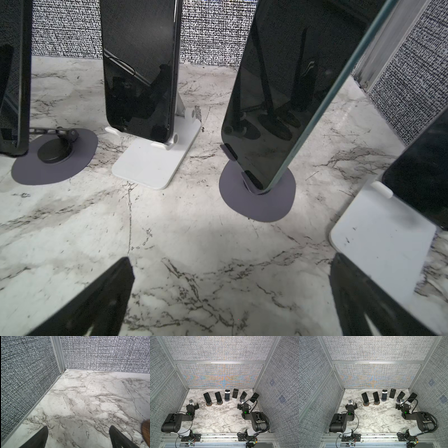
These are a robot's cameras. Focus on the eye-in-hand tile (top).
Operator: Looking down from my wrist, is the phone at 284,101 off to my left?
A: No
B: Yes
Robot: A
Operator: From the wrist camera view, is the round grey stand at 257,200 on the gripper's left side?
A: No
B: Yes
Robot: A
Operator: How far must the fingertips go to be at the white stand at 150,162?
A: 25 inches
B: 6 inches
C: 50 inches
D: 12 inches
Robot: B
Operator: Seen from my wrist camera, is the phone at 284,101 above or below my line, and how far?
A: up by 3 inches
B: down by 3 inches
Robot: A
